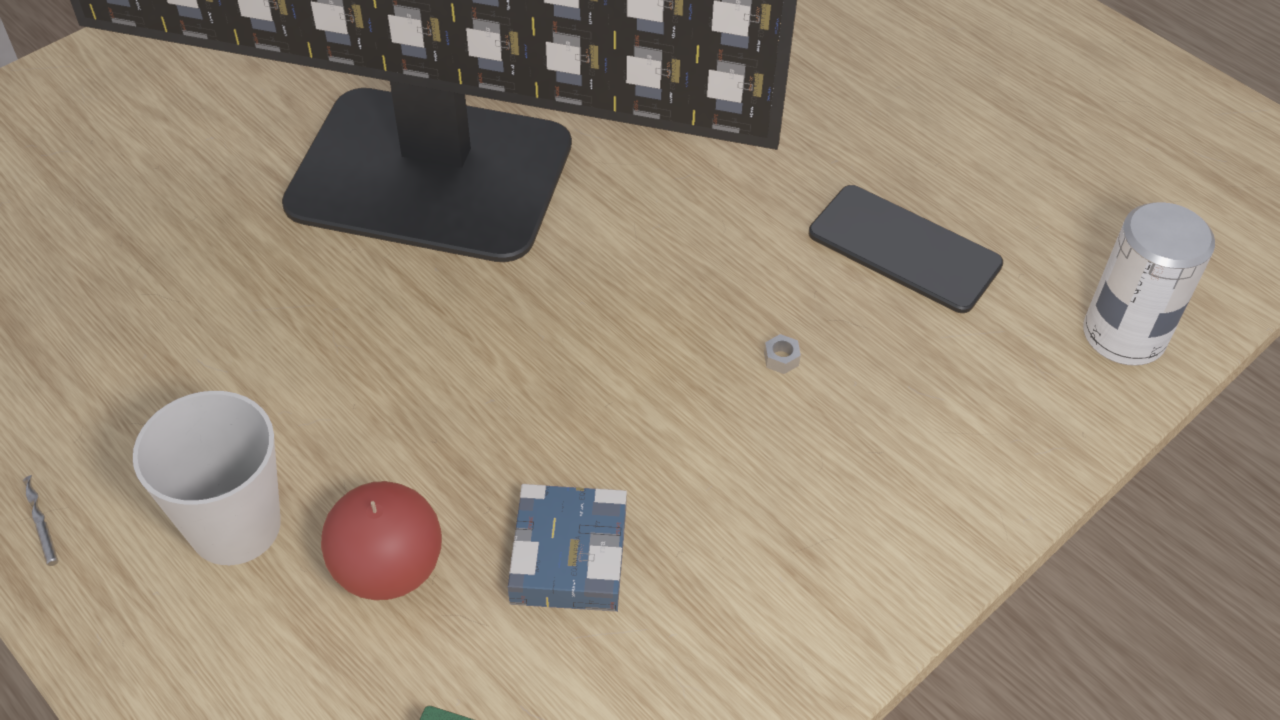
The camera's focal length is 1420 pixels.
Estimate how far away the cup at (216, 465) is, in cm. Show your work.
Actual span ~ 11.9 cm
Edge pixels: (168, 404), (275, 538)
Span in the image = sqrt((275 - 168)**2 + (538 - 404)**2) = 171 px
Distance from the camera = focal length * actual span / span in the image = 1420 * 11.9 / 171 = 98.8 cm
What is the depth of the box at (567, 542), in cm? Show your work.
Actual span ~ 8.6 cm
Edge pixels: (563, 607), (571, 487)
Span in the image = sqrt((571 - 563)**2 + (607 - 487)**2) = 120 px
Distance from the camera = focal length * actual span / span in the image = 1420 * 8.6 / 120 = 101.8 cm
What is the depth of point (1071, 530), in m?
1.039
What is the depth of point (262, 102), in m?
1.292
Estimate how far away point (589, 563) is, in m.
0.972
